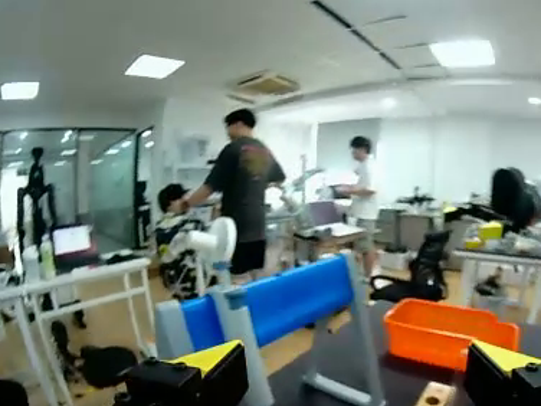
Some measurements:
Say which is more distant from the camera: pixel [499, 282] or pixel [487, 269].
a: pixel [487, 269]
b: pixel [499, 282]

a: pixel [487, 269]

Please report the distance between the lens and pixel [471, 46].
a: 28 centimeters
b: 56 centimeters
c: 111 centimeters
d: 221 centimeters

d: 221 centimeters

Determine the distance from pixel [439, 118] to pixel [225, 179].
a: 216 centimeters
b: 437 centimeters
c: 885 centimeters
d: 107 centimeters

b: 437 centimeters

How far is pixel [439, 118] from where the picture was taken?
a: 470 centimeters
b: 1024 centimeters
c: 99 centimeters
d: 216 centimeters

a: 470 centimeters

Based on this photo, what's the distance between pixel [487, 269] and pixel [499, 282]?
a: 68 centimeters
b: 110 centimeters

a: 68 centimeters

Okay, how far behind pixel [105, 264] does pixel [225, 179] sit?
a: 54 centimeters
b: 85 centimeters

a: 54 centimeters

Distance of pixel [443, 20] from the lens?
a: 843 centimeters
b: 199 centimeters
c: 410 centimeters
d: 1735 centimeters

b: 199 centimeters

